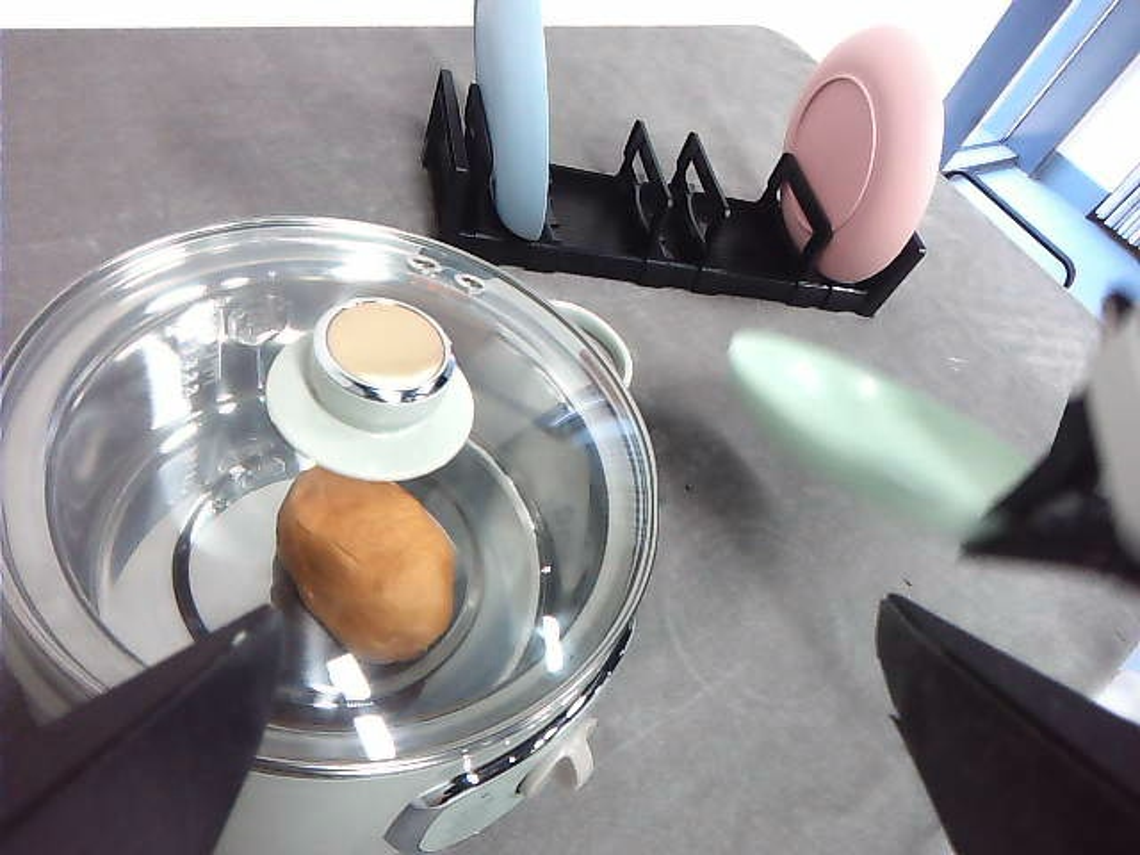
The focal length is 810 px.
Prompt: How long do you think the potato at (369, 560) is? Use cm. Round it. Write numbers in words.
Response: nine centimetres

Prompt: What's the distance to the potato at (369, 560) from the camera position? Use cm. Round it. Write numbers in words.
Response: thirty-three centimetres

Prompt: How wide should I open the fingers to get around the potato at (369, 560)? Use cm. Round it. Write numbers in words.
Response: six centimetres

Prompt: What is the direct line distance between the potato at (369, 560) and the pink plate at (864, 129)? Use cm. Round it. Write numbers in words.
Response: fifty-one centimetres

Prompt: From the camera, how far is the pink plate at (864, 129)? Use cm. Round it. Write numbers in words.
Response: sixty-three centimetres

